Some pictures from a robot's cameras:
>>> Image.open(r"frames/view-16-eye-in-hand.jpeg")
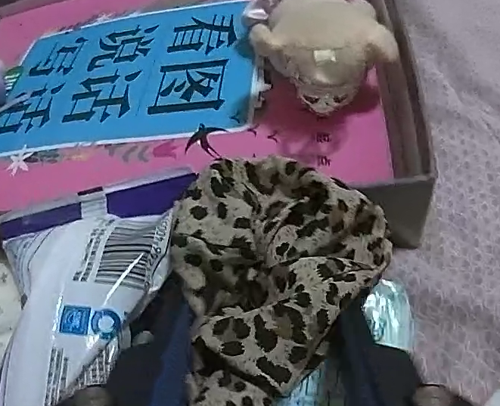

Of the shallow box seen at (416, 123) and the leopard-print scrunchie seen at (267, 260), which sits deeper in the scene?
The shallow box
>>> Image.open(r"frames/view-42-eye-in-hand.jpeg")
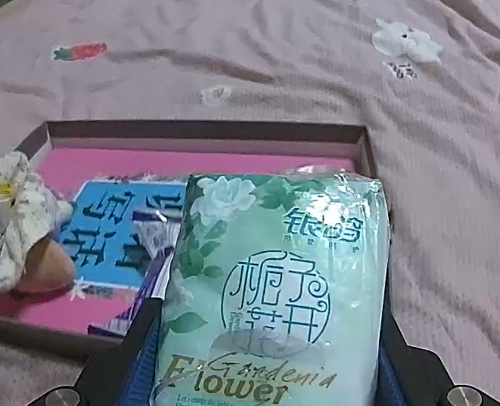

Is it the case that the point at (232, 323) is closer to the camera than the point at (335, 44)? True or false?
True
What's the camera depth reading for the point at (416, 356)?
3.6 in
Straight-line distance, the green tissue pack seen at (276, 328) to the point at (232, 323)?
0.4 in
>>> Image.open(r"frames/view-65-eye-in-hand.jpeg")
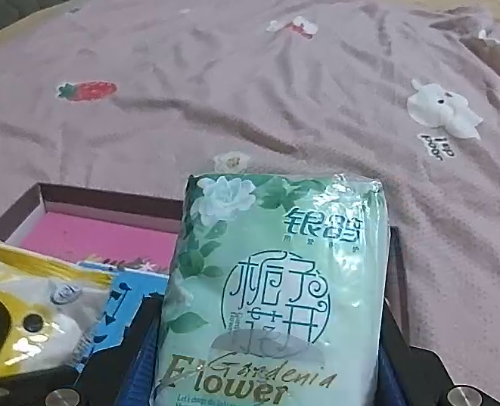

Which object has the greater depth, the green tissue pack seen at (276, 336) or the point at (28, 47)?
The point at (28, 47)
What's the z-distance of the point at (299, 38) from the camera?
25.9 in
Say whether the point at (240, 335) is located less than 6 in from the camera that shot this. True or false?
True
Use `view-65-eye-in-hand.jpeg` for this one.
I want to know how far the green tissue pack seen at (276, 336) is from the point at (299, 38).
24.7 in
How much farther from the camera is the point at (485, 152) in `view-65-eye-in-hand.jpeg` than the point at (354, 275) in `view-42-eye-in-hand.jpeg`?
13.3 in
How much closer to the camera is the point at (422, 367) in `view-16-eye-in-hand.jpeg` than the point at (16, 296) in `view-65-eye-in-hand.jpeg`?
1.4 in
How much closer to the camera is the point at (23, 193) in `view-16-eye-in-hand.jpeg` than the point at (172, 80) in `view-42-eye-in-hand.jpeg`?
11.6 in
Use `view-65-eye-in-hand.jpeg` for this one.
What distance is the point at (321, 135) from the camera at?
18.3 in
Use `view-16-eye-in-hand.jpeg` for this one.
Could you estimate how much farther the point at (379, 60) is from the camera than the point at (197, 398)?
2.5 in
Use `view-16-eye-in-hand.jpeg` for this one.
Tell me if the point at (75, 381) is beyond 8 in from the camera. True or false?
False
